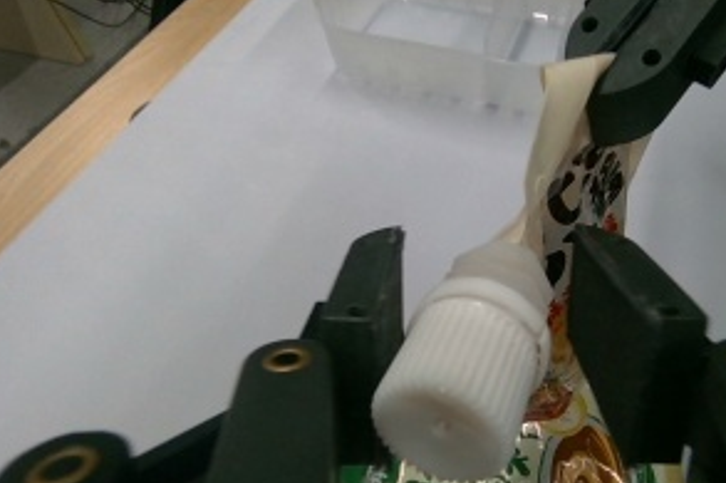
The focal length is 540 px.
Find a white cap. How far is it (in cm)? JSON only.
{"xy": [469, 367], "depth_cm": 7.3}
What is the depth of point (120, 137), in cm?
40.1
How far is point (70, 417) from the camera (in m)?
0.276
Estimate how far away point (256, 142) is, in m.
0.393
